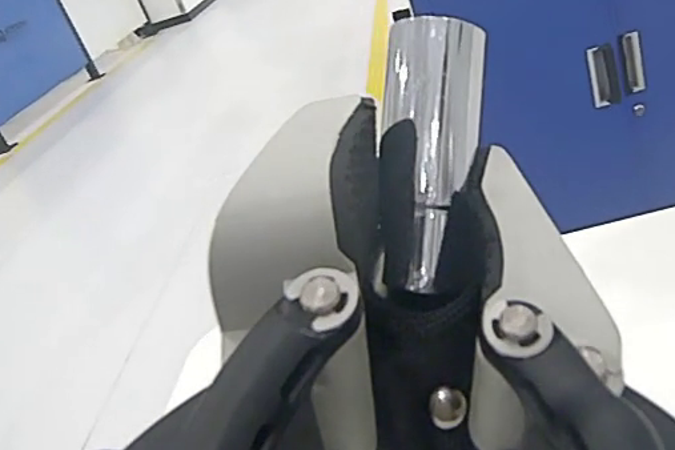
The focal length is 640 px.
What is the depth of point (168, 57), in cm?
509.0
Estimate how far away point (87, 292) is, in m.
2.071
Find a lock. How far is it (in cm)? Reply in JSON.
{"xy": [432, 117], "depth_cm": 11.7}
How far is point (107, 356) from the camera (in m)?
1.714
